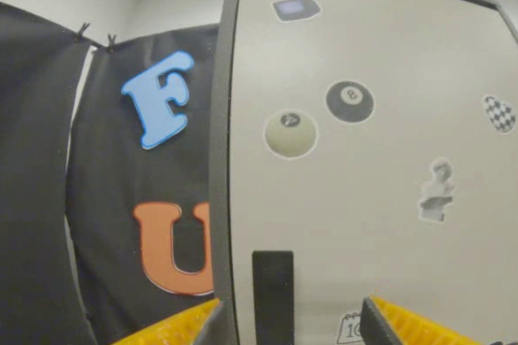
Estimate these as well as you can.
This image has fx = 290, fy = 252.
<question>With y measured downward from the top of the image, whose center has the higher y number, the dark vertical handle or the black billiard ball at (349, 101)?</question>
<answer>the dark vertical handle</answer>
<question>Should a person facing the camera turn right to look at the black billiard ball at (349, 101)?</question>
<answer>no</answer>
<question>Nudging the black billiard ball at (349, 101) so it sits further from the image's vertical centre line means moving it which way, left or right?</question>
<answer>right</answer>
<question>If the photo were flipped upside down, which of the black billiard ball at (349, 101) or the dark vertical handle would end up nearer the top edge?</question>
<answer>the dark vertical handle</answer>
